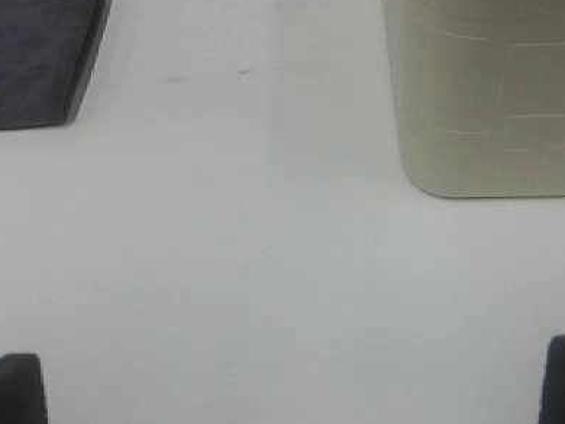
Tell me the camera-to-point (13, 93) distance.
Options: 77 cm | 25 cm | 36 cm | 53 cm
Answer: 53 cm
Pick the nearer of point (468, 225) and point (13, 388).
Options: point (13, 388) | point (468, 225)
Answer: point (13, 388)
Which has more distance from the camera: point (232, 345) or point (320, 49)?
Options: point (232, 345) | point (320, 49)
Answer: point (320, 49)
